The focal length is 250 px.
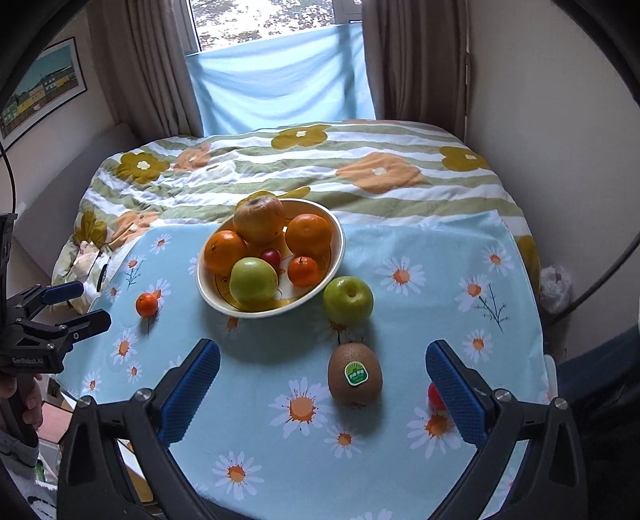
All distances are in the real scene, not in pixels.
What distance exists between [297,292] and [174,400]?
0.738 feet

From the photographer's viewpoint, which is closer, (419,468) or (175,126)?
(419,468)

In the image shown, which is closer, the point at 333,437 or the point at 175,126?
the point at 333,437

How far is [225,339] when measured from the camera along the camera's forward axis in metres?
0.27

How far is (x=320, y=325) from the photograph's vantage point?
10.55 inches

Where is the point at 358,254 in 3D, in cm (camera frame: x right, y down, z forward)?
(4.9, -2.5, 32.3)

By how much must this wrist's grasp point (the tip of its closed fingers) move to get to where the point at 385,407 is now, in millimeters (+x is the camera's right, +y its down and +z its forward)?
(60, 91, 75)

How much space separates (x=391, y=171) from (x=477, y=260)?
549 millimetres

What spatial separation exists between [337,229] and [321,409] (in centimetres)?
21.1

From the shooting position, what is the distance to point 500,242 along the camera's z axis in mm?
303

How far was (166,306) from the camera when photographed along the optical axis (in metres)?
0.31

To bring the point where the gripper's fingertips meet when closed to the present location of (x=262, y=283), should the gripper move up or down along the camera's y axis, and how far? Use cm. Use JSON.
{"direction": "up", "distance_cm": 2.5}

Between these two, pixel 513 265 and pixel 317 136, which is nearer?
pixel 513 265

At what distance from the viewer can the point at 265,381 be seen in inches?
9.19

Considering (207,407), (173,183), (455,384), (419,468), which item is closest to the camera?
(455,384)

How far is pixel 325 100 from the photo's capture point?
1.23m

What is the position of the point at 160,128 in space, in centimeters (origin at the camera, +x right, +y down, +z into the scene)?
(-103.9, -93.7, 112.8)

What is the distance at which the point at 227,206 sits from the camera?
759 millimetres

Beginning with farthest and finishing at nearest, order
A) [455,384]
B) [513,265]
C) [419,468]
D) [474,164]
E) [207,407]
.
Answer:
[474,164], [513,265], [207,407], [419,468], [455,384]

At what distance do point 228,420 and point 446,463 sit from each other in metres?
0.22

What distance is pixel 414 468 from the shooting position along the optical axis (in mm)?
160

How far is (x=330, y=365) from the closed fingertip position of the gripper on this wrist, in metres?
0.10

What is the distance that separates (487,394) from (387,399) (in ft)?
0.54

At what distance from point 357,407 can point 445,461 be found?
4.27 inches

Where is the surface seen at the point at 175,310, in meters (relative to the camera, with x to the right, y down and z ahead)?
(-0.206, 0.052, 0.302)

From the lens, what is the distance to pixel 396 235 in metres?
0.34

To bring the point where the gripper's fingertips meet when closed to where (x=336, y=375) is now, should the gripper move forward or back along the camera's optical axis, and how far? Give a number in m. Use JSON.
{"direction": "forward", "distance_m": 0.072}
